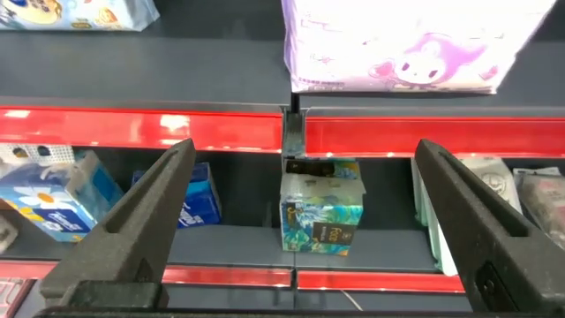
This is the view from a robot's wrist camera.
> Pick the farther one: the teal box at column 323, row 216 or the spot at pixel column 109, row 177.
the spot at pixel column 109, row 177
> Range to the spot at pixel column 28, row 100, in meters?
0.293 m
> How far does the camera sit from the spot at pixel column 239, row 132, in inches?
11.2 in
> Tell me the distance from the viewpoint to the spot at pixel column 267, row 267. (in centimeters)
59.5 cm
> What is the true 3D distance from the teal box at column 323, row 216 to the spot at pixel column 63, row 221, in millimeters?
503 mm
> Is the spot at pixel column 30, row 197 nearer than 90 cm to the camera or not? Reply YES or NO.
YES
